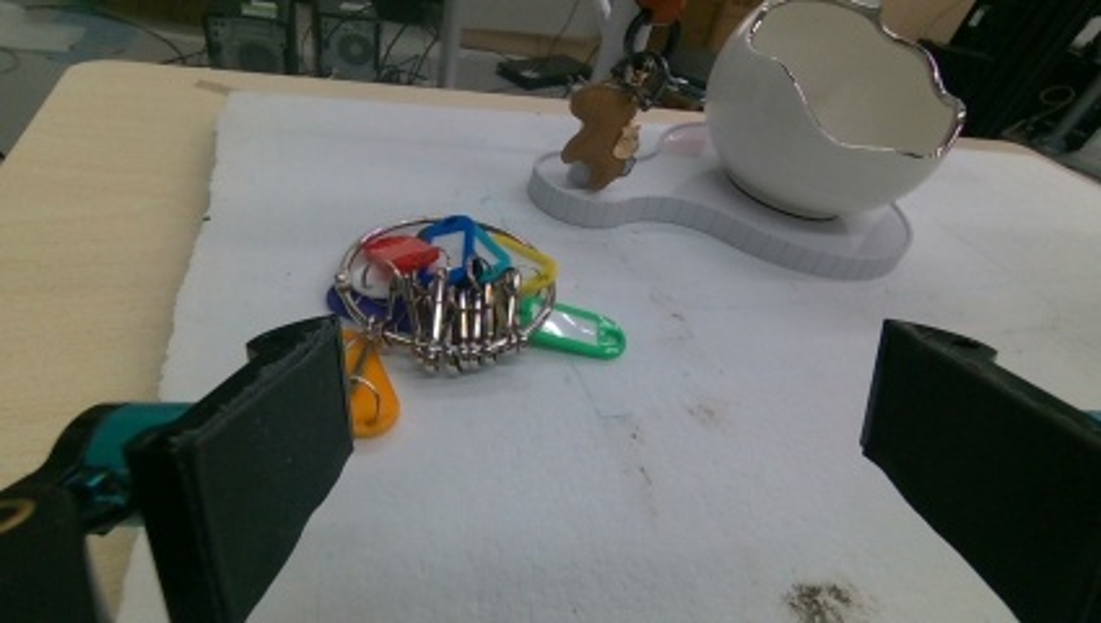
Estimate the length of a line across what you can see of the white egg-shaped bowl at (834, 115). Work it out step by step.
Real size ~ 13.2 cm
Edges: (743, 190), (898, 36)
Apparent size = sqrt((898 - 743)**2 + (190 - 36)**2) = 218 px
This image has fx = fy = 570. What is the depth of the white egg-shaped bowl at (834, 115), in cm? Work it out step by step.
Depth = focal length * real size / apparent size = 570 * 13.2 / 218 = 34.5 cm
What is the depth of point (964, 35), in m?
2.91
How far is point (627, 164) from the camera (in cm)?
28.7
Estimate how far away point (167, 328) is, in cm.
21.4
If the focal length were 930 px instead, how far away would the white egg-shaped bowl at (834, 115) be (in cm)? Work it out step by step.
Depth = focal length * real size / apparent size = 930 * 13.2 / 218 = 56.3 cm
